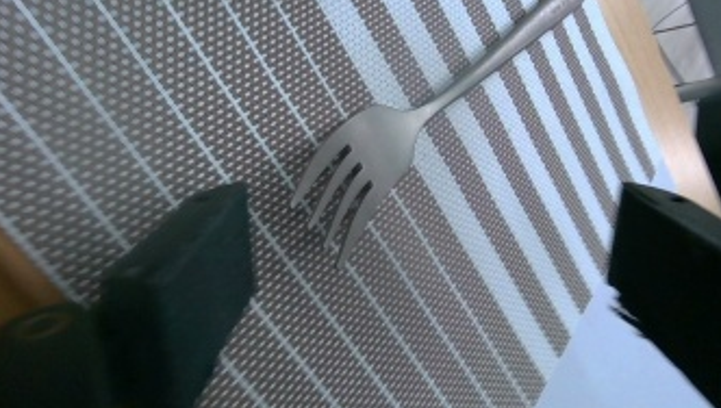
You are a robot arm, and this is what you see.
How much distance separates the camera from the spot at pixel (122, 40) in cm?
9.9 cm.
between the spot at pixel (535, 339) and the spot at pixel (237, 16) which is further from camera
The spot at pixel (535, 339).
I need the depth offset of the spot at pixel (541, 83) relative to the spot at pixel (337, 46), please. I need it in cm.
5.2 cm.
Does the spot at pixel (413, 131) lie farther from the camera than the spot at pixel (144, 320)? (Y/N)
Y.
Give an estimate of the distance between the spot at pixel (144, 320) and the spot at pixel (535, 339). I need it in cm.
14.4 cm.
